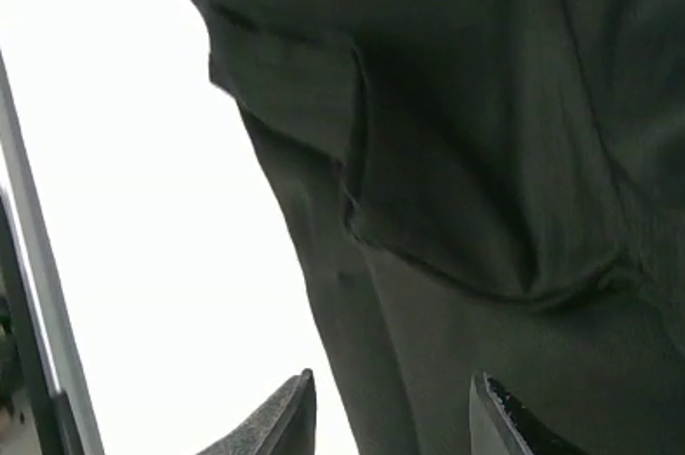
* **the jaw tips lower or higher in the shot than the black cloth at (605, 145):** lower
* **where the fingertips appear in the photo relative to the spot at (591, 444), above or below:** above
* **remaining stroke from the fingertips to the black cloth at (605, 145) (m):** 0.044
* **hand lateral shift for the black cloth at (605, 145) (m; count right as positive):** +0.049
